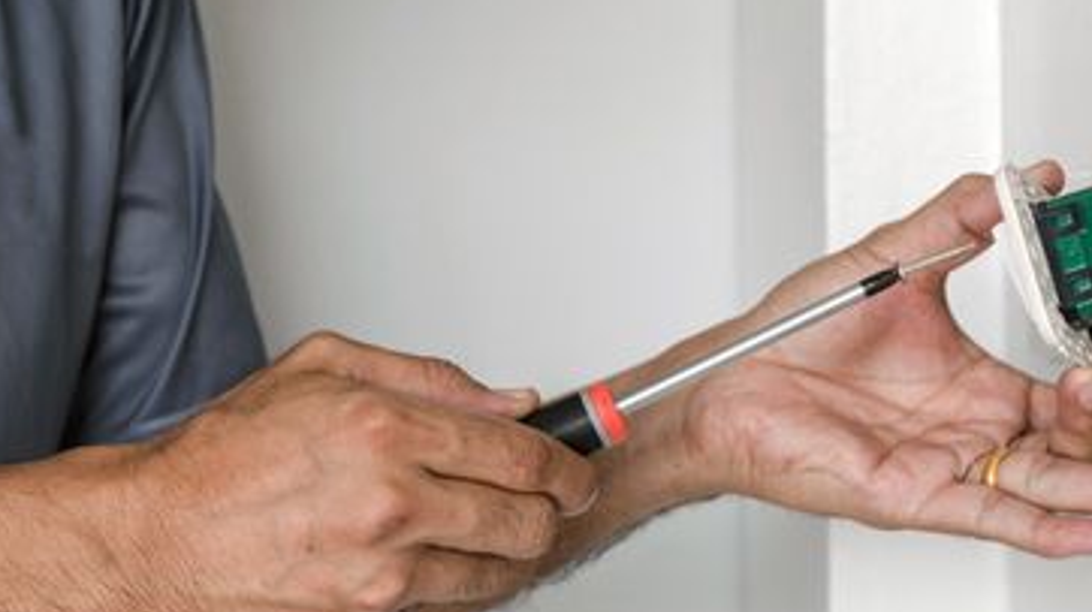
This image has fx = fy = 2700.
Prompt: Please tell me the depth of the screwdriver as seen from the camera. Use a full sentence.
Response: From the look of it, the screwdriver is 0.777m from the camera.

